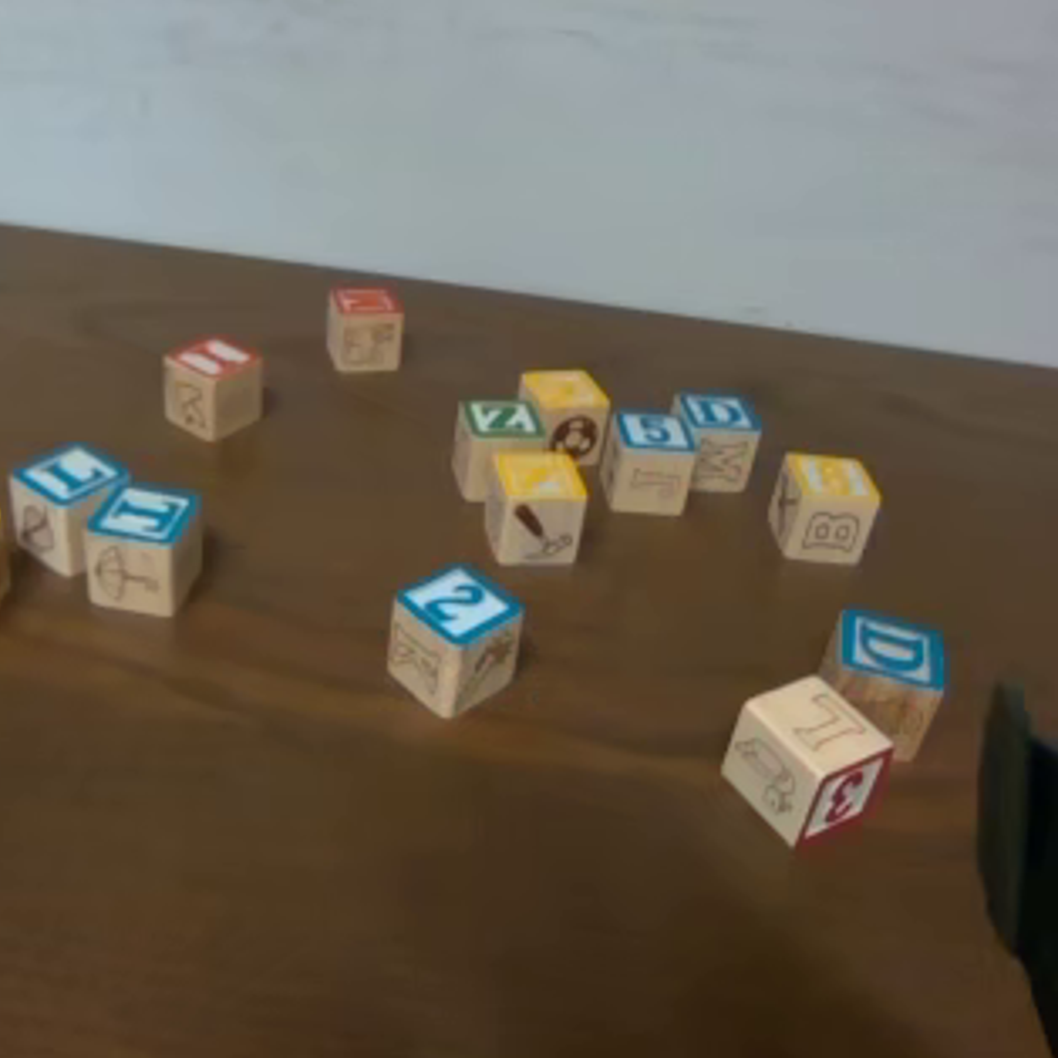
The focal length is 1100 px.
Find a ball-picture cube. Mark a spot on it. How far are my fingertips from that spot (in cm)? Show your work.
Where the fingertips would meet: at (417, 851), depth ≈ 9.5 cm
Ball-picture cube: at (143, 527), depth ≈ 35.4 cm
Ahead = object depth − fingertip depth = 35.4 − 9.5 = 25.9 cm
Right of the fingertips ≈ -8.9 cm
Down from the fingertips ≈ -1.0 cm
Total distance = √(ahead² + right² + down²) = √(25.9² + (-8.9)² + (-1.0)²) = 27.4 cm
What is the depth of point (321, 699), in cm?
33.9
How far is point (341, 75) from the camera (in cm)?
55.7
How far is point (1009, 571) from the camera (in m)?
0.427
